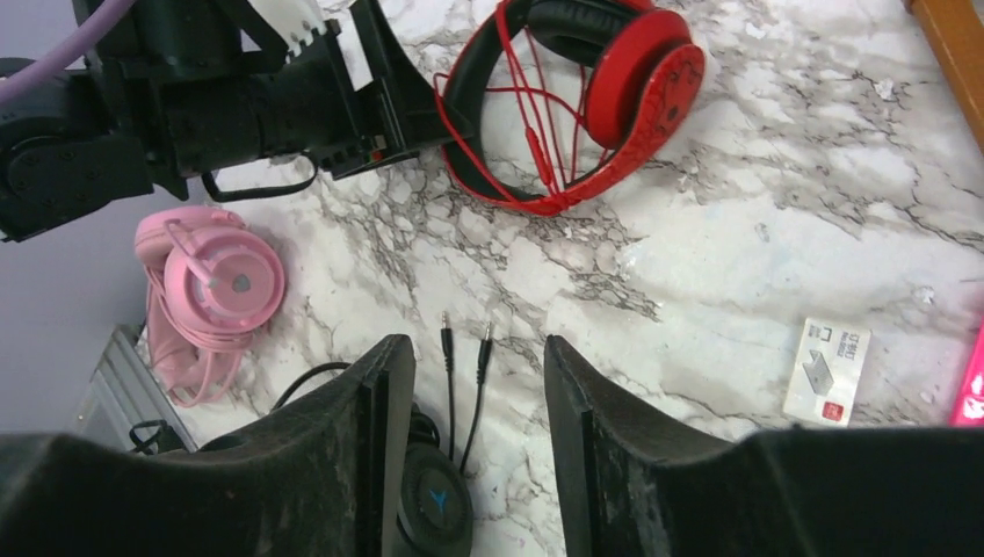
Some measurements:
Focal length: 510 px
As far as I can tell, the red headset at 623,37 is 28.2 cm from the camera.
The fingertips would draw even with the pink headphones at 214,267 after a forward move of 21.8 cm.
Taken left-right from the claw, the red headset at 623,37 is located 7.8 cm right.
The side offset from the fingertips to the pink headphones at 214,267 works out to 24.6 cm left.
